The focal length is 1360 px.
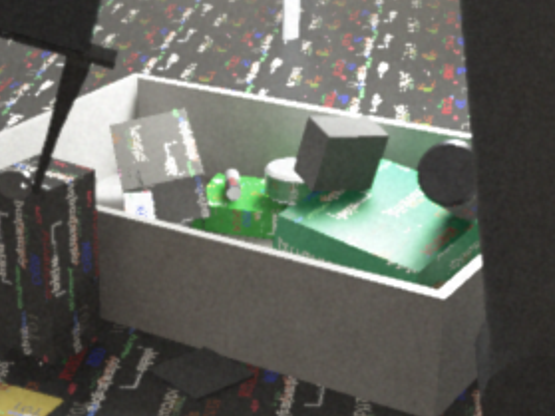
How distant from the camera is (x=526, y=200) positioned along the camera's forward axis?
3.064ft

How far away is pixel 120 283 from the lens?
4.453 feet

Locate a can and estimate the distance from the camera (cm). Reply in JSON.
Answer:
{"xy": [448, 178], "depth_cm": 136.8}

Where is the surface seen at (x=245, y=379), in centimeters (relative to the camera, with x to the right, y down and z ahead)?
(-2.9, 15.9, 127.2)

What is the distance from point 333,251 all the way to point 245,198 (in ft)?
0.753

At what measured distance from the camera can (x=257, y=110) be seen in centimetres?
168.3

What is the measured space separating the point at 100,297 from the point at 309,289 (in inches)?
9.74

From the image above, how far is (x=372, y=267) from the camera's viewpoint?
4.534 feet

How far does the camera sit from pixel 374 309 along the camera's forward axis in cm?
121.5

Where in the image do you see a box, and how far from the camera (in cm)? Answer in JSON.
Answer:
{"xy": [48, 263], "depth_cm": 124.9}

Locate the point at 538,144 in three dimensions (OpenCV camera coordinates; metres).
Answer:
(0.168, -0.041, 0.920)

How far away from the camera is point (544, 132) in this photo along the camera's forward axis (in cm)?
91.9

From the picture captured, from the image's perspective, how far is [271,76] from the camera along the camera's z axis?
2.176m

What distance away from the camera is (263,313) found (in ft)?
4.194
